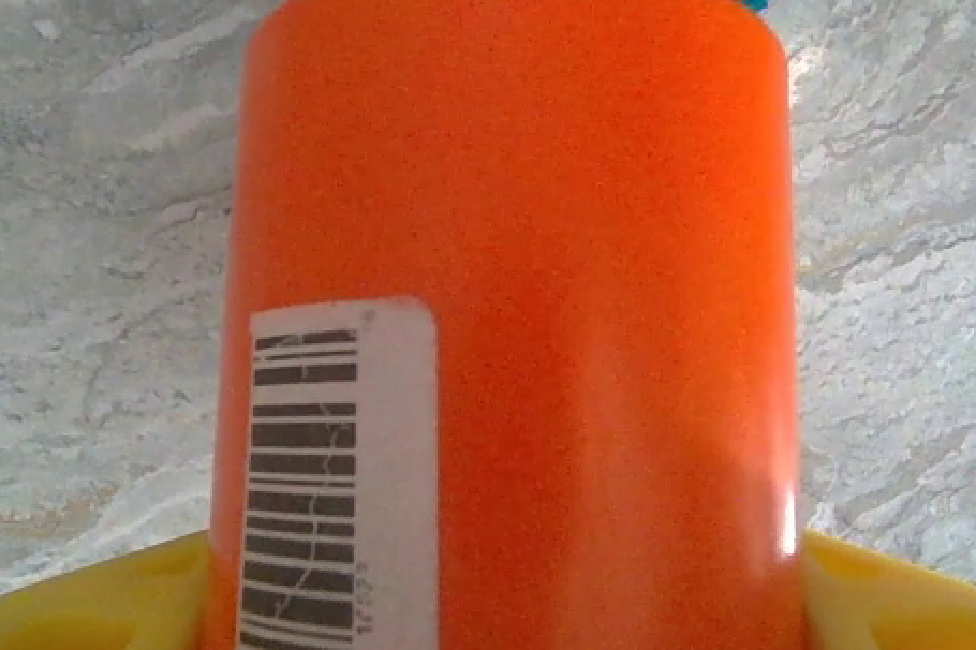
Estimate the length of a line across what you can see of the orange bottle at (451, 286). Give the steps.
Actual size ≈ 4.8 cm
Edges: (228, 286), (792, 286)
Size in pixels = 792 - 228 = 564 px
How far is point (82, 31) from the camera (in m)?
0.12
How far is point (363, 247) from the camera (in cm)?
6.1
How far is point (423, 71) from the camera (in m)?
0.06
